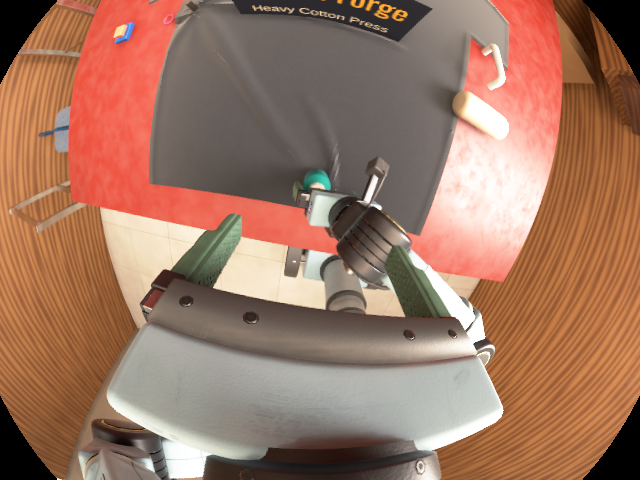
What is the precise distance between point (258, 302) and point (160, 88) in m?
0.599

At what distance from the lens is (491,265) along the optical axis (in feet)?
1.924

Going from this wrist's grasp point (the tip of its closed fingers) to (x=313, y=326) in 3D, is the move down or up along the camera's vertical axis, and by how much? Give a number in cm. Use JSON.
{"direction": "down", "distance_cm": 2.4}

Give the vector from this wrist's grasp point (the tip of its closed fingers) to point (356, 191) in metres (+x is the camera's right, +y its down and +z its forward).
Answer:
(0.084, -0.111, 0.318)

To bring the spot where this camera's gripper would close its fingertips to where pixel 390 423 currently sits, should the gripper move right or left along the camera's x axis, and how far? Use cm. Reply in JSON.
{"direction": "right", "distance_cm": 1.8}

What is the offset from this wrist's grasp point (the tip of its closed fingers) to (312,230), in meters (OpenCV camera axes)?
(-0.016, -0.024, 0.360)

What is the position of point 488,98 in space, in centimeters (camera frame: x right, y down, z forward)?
(44.5, -37.4, 35.2)

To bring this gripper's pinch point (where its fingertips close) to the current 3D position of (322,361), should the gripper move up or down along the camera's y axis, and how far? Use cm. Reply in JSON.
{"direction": "down", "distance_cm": 3.0}

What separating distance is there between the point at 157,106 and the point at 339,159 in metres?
0.477

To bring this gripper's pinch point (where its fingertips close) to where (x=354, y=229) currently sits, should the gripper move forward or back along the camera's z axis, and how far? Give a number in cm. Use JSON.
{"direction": "forward", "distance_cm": 8.2}

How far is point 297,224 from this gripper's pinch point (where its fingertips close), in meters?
0.358

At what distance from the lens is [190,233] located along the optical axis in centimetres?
132.4

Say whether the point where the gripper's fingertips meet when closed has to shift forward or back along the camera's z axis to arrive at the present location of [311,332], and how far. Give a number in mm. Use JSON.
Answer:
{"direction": "back", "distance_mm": 96}

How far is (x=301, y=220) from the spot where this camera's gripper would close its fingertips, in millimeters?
353

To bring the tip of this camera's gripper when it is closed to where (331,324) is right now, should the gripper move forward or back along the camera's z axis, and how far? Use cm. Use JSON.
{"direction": "back", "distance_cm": 9.2}

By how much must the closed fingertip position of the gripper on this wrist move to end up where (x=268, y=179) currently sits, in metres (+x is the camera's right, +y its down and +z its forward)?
(-0.112, -0.135, 0.300)

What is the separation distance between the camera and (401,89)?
364mm

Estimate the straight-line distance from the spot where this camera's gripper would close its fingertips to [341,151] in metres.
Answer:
0.340

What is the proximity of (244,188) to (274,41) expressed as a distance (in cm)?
34.8

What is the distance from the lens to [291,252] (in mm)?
1005
